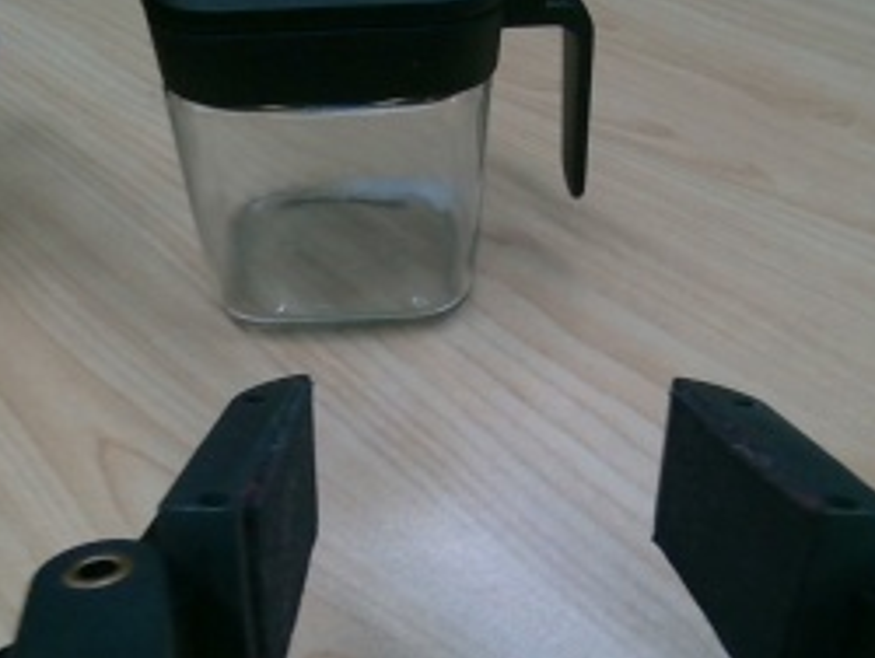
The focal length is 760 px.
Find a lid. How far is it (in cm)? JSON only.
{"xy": [260, 50], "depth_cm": 15.0}
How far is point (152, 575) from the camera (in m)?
0.067
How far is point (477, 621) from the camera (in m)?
0.153
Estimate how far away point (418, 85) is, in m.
0.158
